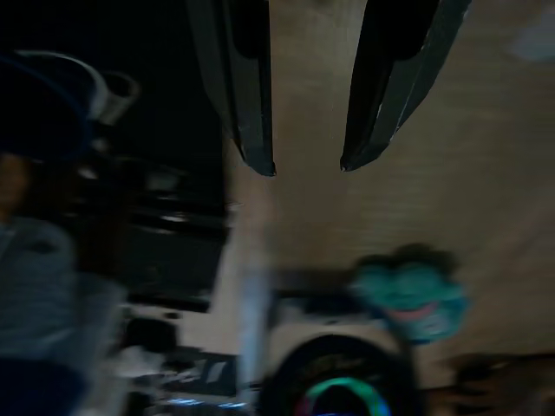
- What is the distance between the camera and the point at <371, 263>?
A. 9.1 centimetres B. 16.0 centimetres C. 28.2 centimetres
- C
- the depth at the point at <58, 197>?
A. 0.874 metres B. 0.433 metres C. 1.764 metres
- A
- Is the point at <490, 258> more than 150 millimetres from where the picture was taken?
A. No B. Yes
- B
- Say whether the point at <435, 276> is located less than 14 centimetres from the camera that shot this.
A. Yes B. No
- B
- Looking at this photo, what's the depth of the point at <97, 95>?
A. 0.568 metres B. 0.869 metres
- B
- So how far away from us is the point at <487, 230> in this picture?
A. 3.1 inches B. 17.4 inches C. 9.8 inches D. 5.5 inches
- C
